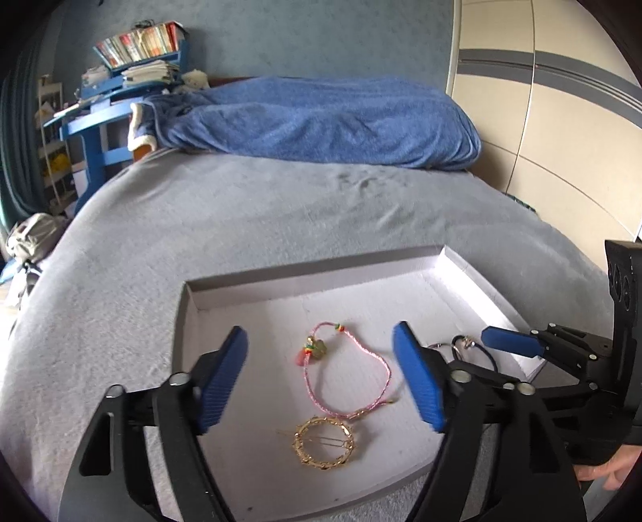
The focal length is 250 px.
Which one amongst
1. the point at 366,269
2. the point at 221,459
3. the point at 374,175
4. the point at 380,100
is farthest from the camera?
the point at 380,100

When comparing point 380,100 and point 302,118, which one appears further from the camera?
point 380,100

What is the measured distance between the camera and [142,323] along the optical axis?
0.185m

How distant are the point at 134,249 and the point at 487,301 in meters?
0.445

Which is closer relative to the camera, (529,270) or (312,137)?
(529,270)

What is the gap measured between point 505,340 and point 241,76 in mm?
1715

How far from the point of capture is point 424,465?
0.372 feet

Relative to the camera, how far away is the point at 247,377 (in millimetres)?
164

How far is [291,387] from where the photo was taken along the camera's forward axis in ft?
0.532

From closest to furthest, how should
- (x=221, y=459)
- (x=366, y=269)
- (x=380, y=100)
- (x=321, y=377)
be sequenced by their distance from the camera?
(x=221, y=459)
(x=321, y=377)
(x=366, y=269)
(x=380, y=100)

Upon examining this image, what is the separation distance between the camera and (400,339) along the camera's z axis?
10.6 cm

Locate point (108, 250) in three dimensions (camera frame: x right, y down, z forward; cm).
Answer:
(-30.3, -2.1, 25.5)

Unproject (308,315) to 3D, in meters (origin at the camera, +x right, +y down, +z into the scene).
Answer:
(-0.011, 0.045, 0.220)

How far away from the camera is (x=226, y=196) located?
429 mm

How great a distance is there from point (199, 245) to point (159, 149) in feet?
2.026

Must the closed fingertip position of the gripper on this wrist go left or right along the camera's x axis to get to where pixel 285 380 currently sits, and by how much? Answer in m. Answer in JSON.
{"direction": "left", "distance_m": 0.026}

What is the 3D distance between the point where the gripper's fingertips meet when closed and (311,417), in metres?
0.070

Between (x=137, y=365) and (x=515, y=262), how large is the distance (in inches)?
21.64

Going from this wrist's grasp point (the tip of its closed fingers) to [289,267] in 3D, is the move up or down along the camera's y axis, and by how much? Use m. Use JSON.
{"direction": "up", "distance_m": 0.033}

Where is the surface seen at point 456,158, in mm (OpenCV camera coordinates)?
(528, -418, 793)

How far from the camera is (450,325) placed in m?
0.219

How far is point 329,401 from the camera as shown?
0.155 m

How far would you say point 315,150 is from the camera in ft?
2.519

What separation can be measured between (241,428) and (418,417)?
125 mm

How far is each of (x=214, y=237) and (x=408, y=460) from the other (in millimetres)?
329

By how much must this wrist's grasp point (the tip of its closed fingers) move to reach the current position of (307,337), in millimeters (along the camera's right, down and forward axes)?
(-11, 25, 70)

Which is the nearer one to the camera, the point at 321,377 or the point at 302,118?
the point at 321,377
